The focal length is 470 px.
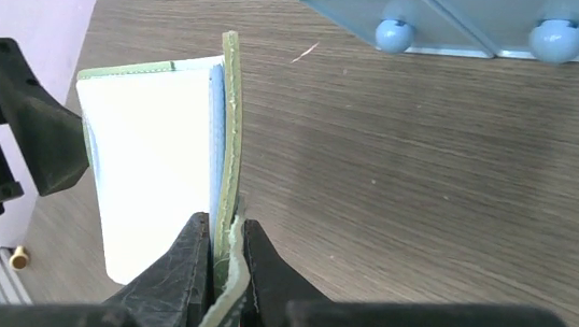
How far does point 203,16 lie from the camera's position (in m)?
0.436

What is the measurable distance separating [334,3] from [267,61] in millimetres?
132

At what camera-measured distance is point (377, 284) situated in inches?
10.54

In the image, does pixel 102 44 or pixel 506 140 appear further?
pixel 102 44

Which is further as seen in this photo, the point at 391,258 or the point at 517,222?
the point at 391,258

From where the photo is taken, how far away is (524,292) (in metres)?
0.220

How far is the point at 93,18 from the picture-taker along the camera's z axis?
0.623 metres

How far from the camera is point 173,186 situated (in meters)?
0.177

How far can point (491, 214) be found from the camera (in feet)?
0.776

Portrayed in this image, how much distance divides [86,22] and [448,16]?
56.8cm

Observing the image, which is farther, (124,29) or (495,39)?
(124,29)

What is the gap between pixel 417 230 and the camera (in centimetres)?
26.0

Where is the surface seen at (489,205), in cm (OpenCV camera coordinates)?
(9.6, 2.1, 23.8)

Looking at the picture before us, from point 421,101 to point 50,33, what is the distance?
59.8 centimetres

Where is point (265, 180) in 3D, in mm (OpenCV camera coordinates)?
(-19, 12, 342)

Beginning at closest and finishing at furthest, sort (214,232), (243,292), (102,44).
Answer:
(243,292) < (214,232) < (102,44)

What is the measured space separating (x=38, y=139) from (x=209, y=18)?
0.772ft

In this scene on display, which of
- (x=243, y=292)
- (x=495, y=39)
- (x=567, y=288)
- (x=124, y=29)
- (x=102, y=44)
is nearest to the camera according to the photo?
(x=243, y=292)

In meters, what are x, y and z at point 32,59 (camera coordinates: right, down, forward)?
(-0.380, -0.154, 0.650)

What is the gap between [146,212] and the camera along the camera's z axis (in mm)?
189

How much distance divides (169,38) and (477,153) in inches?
13.26

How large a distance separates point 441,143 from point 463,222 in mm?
44

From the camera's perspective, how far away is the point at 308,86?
1.090ft
